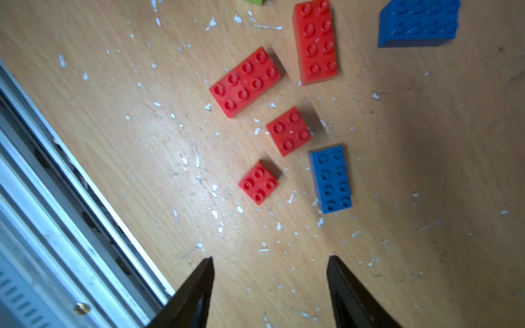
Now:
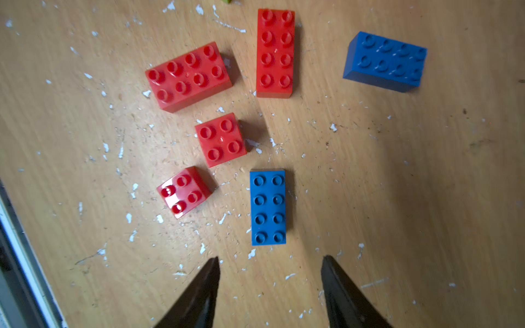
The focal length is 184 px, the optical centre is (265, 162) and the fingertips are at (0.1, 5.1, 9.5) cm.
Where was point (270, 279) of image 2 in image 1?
[339, 239]
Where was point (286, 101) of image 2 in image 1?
[329, 83]
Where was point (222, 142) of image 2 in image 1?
[292, 133]
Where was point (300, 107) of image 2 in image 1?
[342, 85]
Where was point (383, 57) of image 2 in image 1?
[418, 19]
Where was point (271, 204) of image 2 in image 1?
[335, 176]
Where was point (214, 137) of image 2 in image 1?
[284, 130]
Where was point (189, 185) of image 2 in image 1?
[264, 176]
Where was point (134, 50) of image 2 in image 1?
[189, 71]
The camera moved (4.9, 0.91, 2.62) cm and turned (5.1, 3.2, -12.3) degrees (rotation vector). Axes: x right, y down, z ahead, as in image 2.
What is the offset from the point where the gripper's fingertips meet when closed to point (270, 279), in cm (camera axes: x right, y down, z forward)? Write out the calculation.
In image 1: (339, 239)
Lens distortion: small
With the camera's turn undone = (339, 239) rotated by (-5.1, -3.2, 12.3) degrees = (310, 271)
Shift in x = 310 - 270 = 40 px
Pixels from centre = 310 - 265 = 45 px
Depth = (focal length × move right - pixels from centre × move ahead) / shift = (184 × 4.9 - 45 × 2.62) / 40 = (901.6 - 117.9) / 40 = 783.7 / 40 = 19.6 cm
Right of the camera ≈ 0.5 cm
Down from the camera ≈ 11.6 cm
From the fingertips = (right, down, depth) - fingertips = (0.5, 11.6, 19.6) - (0.1, 5.1, 9.5) = (0.4, 6.5, 10.1) cm
Is that point where the fingertips would close? no
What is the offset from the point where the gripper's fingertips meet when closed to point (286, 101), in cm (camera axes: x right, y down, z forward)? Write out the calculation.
In image 1: (329, 83)
Lens distortion: small
With the camera's turn undone = (329, 83) rotated by (-5.1, -3.2, 12.3) degrees = (329, 116)
Shift in x = 329 - 286 = 43 px
Pixels from centre = 329 - 265 = 64 px
Depth = (focal length × move right - pixels from centre × move ahead) / shift = (184 × 4.9 - 64 × 2.62) / 43 = (901.6 - 167.68) / 43 = 733.92 / 43 = 17.1 cm
Right of the camera ≈ 2.0 cm
Down from the camera ≈ -5.3 cm
From the fingertips = (right, down, depth) - fingertips = (2.0, -5.3, 17.1) - (0.1, 5.1, 9.5) = (1.9, -10.4, 7.6) cm
Is that point where the fingertips would close? no
